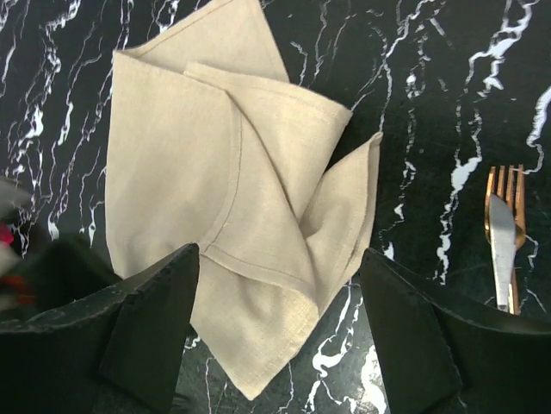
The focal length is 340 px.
[request] how far away is the spot at pixel column 196, row 401 from the napkin seen at column 224, row 190
Not visible? Then just say none.
[reply] about 202 millimeters
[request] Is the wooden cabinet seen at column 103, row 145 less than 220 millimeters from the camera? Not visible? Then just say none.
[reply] none
[request] depth check: the spot at pixel column 42, row 53 vs the spot at pixel column 384, row 143, which is farther
[reply] the spot at pixel column 42, row 53
